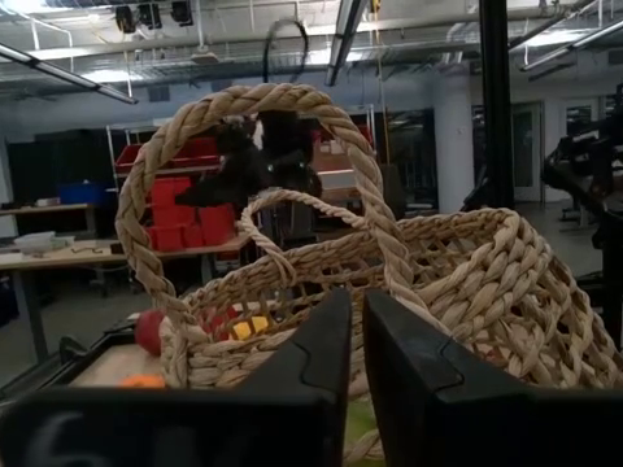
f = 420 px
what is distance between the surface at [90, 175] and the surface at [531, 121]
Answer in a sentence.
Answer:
Between the surface at [90, 175] and the surface at [531, 121], the distance is 4.78 m.
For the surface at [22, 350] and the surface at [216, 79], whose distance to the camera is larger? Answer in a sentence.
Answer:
Looking at the surface at [22, 350] and the surface at [216, 79], the one further back is the surface at [216, 79].
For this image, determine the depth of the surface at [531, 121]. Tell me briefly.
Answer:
The surface at [531, 121] is at a depth of 4.69 m.
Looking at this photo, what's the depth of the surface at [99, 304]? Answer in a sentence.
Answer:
Measured from the camera, the surface at [99, 304] is 3.76 m away.
